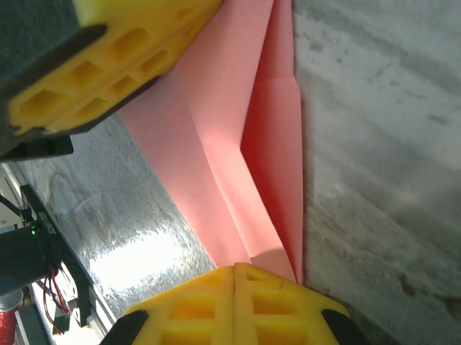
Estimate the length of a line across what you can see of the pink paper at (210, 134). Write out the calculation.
Actual size ≈ 7.9 cm
Edges: (207, 26), (214, 263)
Apparent size = √((214 − 207)² + (263 − 26)²) = 237 px
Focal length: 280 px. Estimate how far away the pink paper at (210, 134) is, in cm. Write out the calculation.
Distance from the camera = focal length × actual size / apparent size = 280 × 7.9 / 237 = 9.3 cm
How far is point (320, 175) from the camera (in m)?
0.067
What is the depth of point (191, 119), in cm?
9.6
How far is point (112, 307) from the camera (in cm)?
21.9
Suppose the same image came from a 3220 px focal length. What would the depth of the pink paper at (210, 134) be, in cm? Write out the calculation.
Distance from the camera = focal length × actual size / apparent size = 3220 × 7.9 / 237 = 107.3 cm
